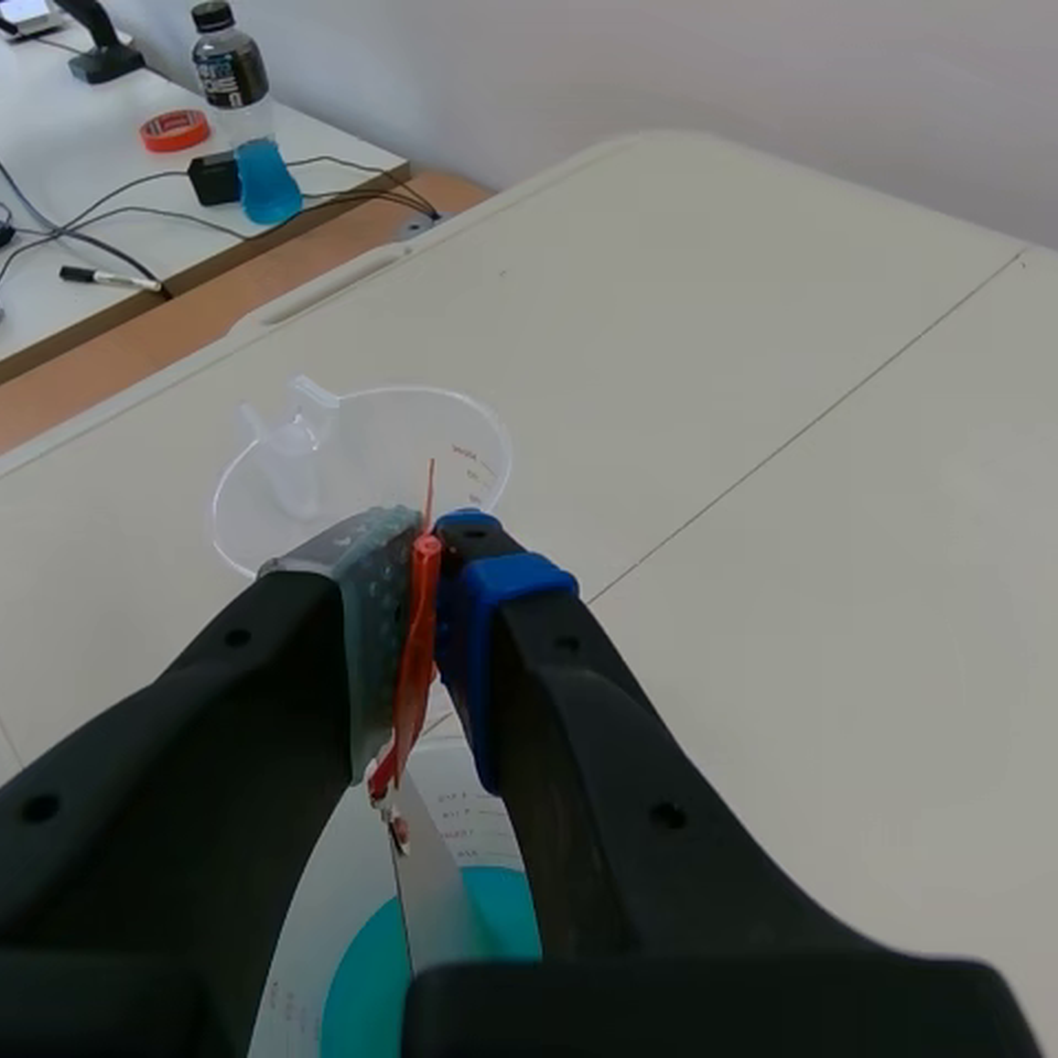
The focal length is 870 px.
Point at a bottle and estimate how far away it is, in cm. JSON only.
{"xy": [225, 54], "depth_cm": 87.6}
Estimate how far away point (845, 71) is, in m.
0.621
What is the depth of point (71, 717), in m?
0.324
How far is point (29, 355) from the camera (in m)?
0.888
